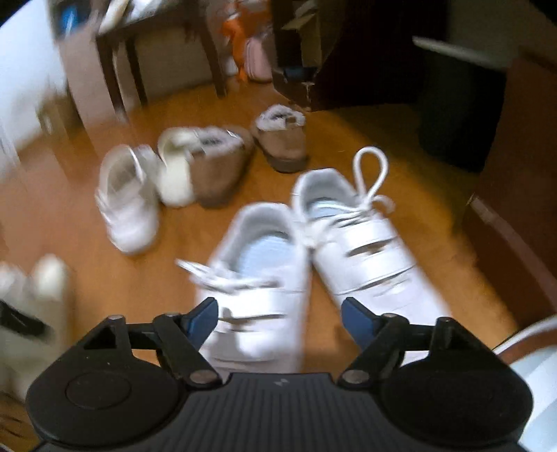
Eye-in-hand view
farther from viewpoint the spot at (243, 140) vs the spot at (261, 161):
the spot at (261, 161)
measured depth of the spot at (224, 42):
92.9 cm
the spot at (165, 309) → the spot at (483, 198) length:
39.1 cm
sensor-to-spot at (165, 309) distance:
27.5 cm
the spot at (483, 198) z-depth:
22.7 cm
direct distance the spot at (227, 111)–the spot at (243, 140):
40.3 cm
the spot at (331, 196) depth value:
29.2 cm
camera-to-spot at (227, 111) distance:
71.6 cm
